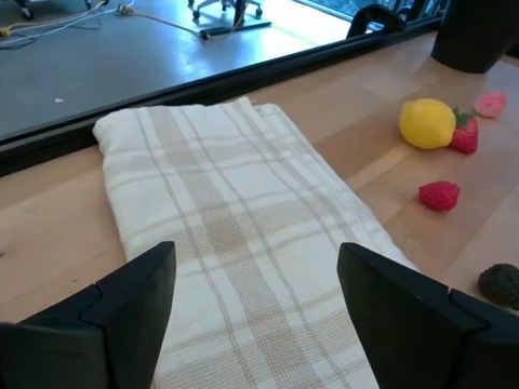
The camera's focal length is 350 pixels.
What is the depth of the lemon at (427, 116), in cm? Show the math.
Real span ≈ 4.6 cm
Opposite edges: (427, 98), (427, 148)
Span in pixels = 148 − 98 = 50 px
Depth = focal length × real span ÷ span in pixels = 350 × 4.6 ÷ 50 = 32.2 cm
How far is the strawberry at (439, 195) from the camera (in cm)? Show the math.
Real span ≈ 2.3 cm
Opposite edges: (439, 182), (439, 211)
Span in pixels = 211 − 182 = 29 px
Depth = focal length × real span ÷ span in pixels = 350 × 2.3 ÷ 29 = 27.8 cm
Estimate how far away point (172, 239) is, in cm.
21.2
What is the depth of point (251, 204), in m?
0.236
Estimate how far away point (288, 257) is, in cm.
21.2
